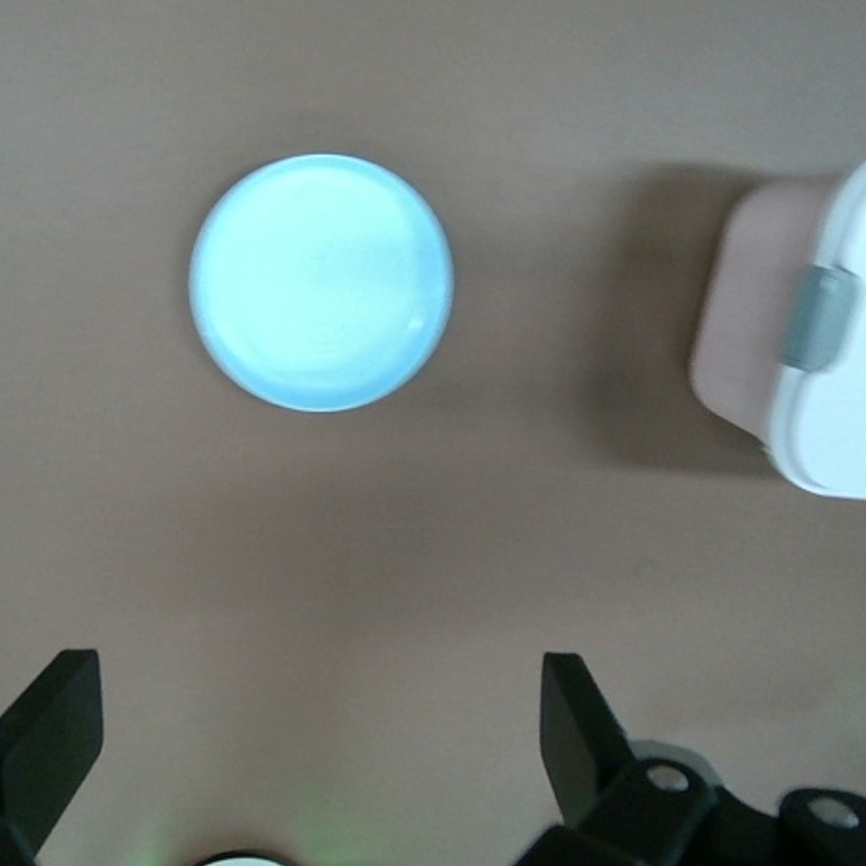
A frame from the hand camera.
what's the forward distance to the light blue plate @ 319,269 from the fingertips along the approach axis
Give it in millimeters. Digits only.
401
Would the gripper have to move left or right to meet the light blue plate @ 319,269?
left
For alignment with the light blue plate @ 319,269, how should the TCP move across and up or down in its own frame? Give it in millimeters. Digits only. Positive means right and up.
(-25, 133)
